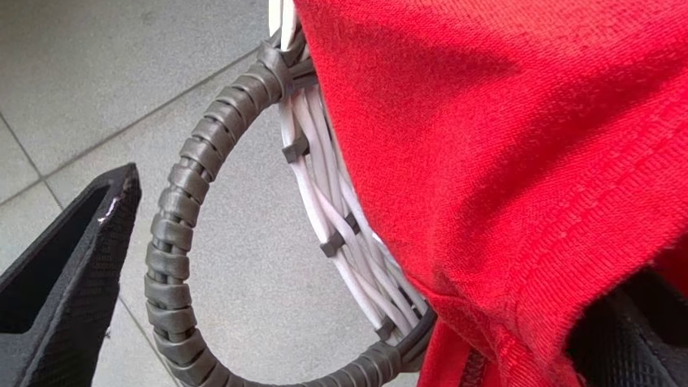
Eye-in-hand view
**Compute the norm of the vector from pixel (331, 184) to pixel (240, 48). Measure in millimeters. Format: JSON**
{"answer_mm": 384}

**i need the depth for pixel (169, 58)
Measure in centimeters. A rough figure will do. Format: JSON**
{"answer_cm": 55}

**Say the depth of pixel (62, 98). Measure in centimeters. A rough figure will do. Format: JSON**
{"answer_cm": 59}

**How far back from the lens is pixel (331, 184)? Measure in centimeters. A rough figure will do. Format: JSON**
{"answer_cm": 19}

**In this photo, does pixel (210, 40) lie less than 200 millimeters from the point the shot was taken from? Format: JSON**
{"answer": false}

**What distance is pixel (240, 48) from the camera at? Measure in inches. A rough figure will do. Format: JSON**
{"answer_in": 21}

